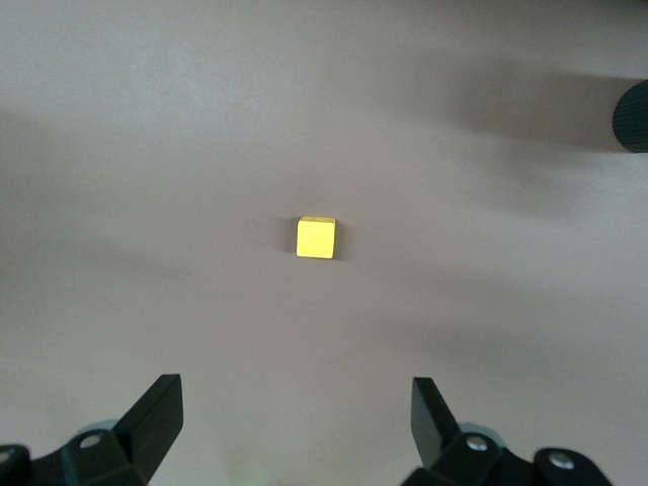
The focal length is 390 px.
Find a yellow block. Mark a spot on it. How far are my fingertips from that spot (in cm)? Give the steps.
Where the fingertips would meet: at (300, 387), depth ≈ 16.4 cm
Yellow block: at (316, 232), depth ≈ 53.1 cm
Ahead = object depth - fingertip depth = 53.1 - 16.4 = 36.7 cm
Right of the fingertips ≈ -0.3 cm
Down from the fingertips ≈ -7.6 cm
Total distance = √(ahead² + right² + down²) = √(36.7² + (-0.3)² + (-7.6)²) = 37.5 cm
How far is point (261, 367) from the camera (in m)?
0.631
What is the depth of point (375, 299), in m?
0.597
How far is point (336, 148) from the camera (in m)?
0.556
